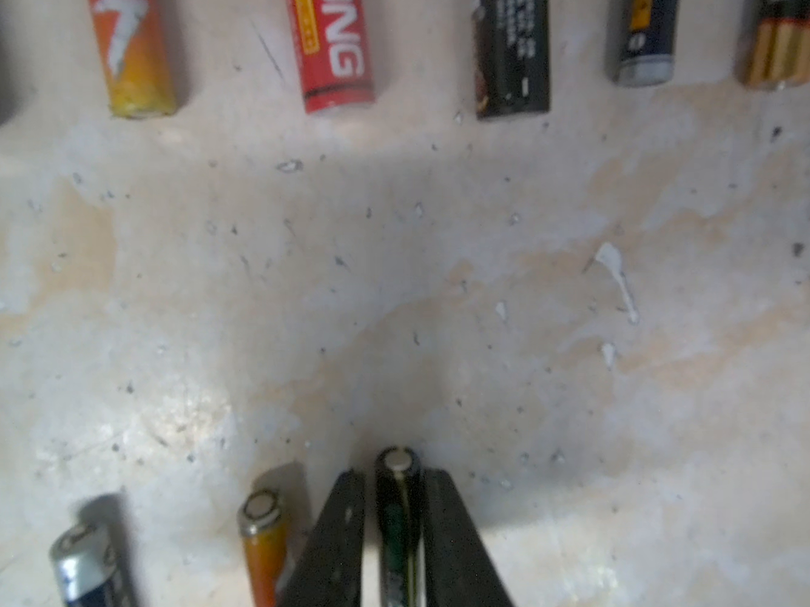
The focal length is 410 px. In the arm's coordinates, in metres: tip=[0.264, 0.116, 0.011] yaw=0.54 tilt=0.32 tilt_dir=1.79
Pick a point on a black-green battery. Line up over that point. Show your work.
Black-green battery: at (399, 544)
Going straight down, the gripper lands at: (396, 501)
Error right in the picture ≈ -0.001 m
Error up in the picture ≈ -0.005 m
Picture right, in the arm's axes = (cos(yaw), sin(yaw)) = (cos(0.54), sin(0.54)) = (0.858, 0.514)
Picture up, in the arm's axes = (-sin(yaw), cos(yaw)) = (-0.514, 0.858)
Move = error right * picture right + error up * picture up = -0.001 * (0.858, 0.514) + (-0.005) * (-0.514, 0.858) = (0.002, -0.005) m
Goal = tip + move = (0.264, 0.116) + (0.002, -0.005) = (0.266, 0.111) m
Length of the move = sqrt(0.002^2 + (-0.005)^2) = 0.005 m
Lined up already (within 0.02 m)? 0.005 < 0.02, so yes
